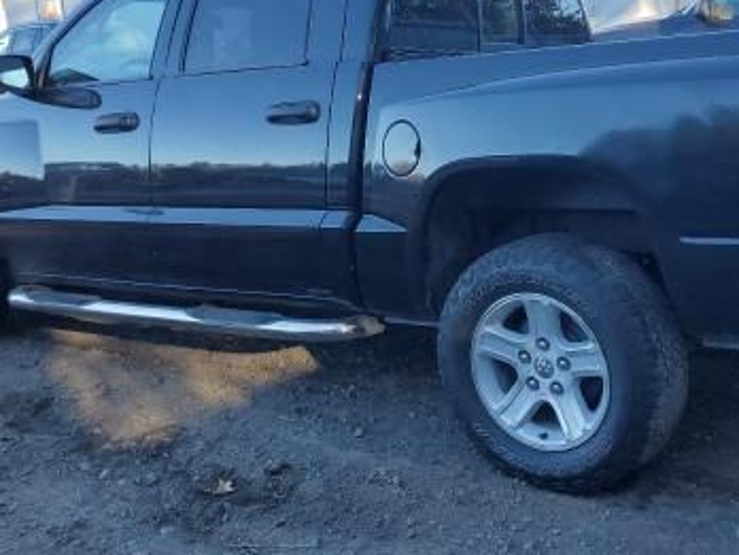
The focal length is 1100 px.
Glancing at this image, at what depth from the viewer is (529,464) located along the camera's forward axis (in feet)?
11.9

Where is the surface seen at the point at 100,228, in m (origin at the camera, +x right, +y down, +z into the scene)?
(-1.18, -0.22, 4.93)

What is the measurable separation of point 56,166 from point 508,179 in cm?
237

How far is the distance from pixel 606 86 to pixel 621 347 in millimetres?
797

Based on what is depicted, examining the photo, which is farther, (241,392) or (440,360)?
(241,392)

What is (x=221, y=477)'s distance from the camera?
4.04 m

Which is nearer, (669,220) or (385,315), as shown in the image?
(669,220)

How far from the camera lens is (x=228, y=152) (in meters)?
4.36

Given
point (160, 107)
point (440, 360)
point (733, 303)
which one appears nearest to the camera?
point (733, 303)

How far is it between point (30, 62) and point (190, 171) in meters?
1.19

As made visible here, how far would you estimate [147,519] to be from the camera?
3750 mm

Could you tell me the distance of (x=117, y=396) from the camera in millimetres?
4960

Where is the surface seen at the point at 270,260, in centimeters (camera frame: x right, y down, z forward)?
(-38, -7, 431)

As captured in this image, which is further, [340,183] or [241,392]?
[241,392]

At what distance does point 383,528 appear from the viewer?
355cm

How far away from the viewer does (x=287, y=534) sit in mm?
3571

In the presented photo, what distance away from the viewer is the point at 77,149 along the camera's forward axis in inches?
196

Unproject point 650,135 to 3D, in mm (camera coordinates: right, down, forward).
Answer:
(834, -421, 3207)

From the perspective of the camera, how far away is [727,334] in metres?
3.27

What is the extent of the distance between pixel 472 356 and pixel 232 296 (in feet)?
4.18

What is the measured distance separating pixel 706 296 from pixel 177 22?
2.58m

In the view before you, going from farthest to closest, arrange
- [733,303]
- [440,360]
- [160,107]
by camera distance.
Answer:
[160,107] > [440,360] > [733,303]

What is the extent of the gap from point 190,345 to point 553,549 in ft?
8.98
